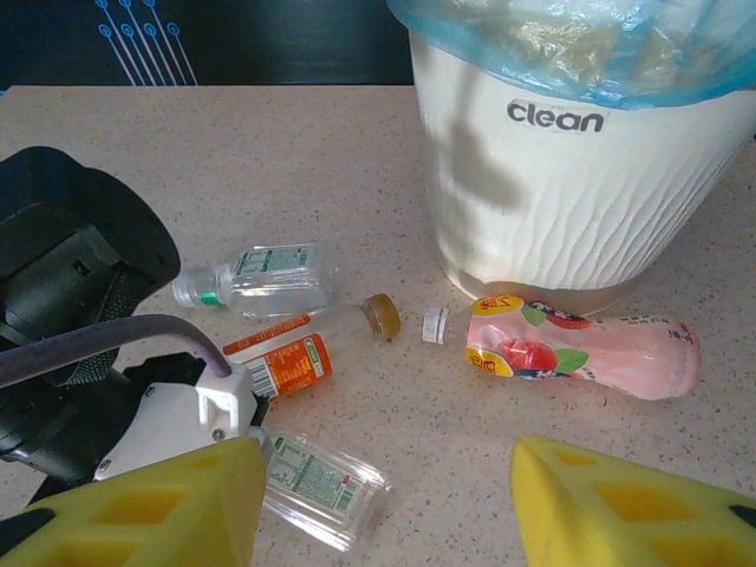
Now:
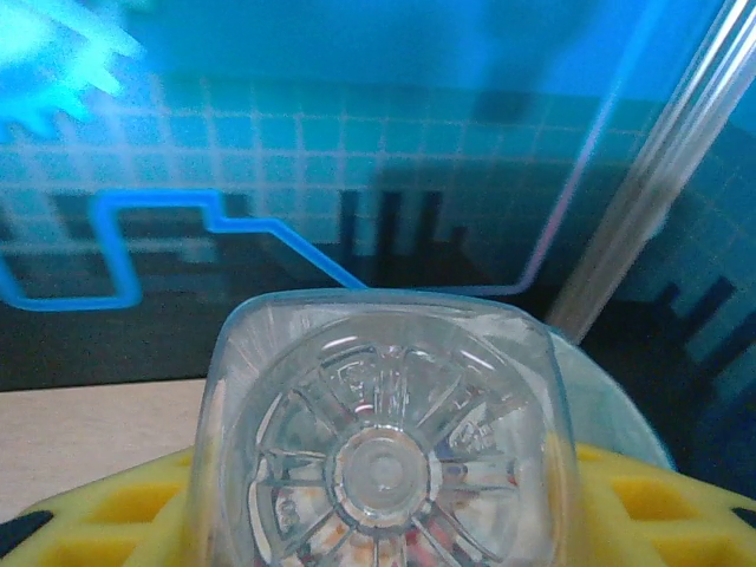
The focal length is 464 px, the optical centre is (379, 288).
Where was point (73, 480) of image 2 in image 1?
[270, 138]
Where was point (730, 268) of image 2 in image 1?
out of view
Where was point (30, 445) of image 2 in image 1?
[240, 116]
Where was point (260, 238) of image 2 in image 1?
out of view
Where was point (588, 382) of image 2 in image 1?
out of view
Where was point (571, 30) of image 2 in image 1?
out of view
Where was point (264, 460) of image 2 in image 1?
moved
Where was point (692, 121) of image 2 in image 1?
out of view
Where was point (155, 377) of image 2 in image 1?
[336, 81]
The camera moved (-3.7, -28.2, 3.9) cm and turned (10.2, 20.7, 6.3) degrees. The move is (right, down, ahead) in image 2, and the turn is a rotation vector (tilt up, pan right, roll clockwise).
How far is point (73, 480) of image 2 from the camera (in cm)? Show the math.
Same point in image 1: (270, 138)
Lens distortion: small
With the camera's turn undone = (270, 138) rotated by (-10.2, -20.7, -6.3) degrees = (62, 232)
Disparity in y = 232 − 480 = -248 px
Pixels from centre = 232 − 288 = -56 px
Depth = (focal length × move down − pixels from centre × move ahead) / disparity = (464 × (-28.2) − (-56) × 3.9) / (-248) = (-13084.8 − (-218.4)) / (-248) = -12866.4 / (-248) = 51.9 cm
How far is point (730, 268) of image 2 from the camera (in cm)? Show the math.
Same point in image 1: out of view, so can't triangulate
Estimated depth ≈ 41.7 cm
